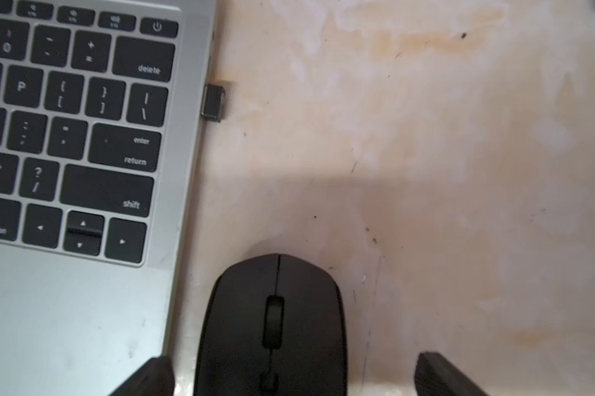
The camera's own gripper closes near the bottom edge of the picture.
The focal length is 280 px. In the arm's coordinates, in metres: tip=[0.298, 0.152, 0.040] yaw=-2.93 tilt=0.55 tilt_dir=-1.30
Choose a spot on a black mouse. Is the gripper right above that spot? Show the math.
Black mouse: pixel (270, 370)
Spot straight below the gripper: (293, 376)
Error right in the picture ≈ -0.008 m
Error up in the picture ≈ 0.001 m
Picture right, in the arm's axes = (cos(yaw), sin(yaw)) = (cos(-2.93), sin(-2.93)) = (-0.978, -0.210)
Picture up, in the arm's axes = (-sin(yaw), cos(yaw)) = (0.210, -0.978)
Move = error right · picture right + error up · picture up = -0.008 · (-0.978, -0.210) + 0.001 · (0.210, -0.978) = (0.008, 0.001) m
New position = tip + move = (0.298, 0.152) + (0.008, 0.001) = (0.306, 0.153) m
Length of the move = √(0.008² + 0.001²) = 0.008 m
Lined up (within 0.02 m)? 0.008 < 0.02, so yes
